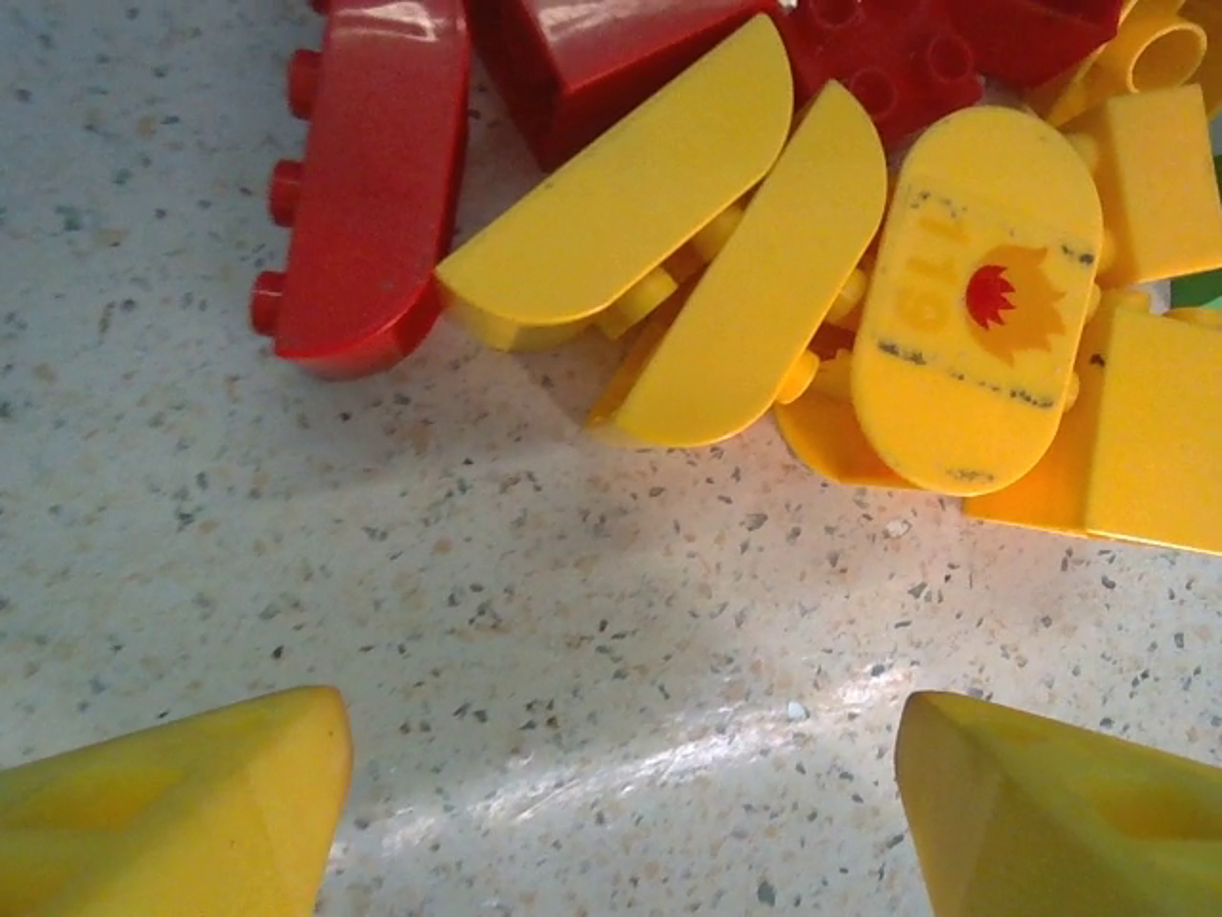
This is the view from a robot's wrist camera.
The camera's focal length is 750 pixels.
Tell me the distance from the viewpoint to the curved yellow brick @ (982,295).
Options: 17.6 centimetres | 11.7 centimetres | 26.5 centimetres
11.7 centimetres
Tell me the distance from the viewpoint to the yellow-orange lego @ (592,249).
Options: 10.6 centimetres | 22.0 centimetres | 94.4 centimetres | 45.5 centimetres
10.6 centimetres
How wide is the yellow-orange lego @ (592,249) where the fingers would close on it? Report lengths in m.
0.023 metres
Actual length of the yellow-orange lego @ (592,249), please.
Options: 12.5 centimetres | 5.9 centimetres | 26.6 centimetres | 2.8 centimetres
5.9 centimetres
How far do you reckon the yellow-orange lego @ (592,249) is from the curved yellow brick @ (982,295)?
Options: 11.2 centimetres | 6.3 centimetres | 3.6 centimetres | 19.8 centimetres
6.3 centimetres
